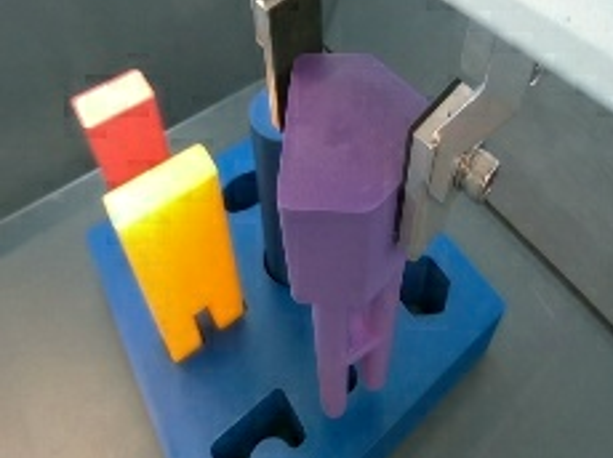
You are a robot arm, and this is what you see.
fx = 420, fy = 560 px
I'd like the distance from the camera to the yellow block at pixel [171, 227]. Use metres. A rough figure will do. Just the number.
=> 0.21
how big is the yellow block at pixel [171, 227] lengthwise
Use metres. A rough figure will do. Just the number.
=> 0.10
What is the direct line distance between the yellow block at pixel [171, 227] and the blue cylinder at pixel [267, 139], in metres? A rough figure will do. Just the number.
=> 0.06
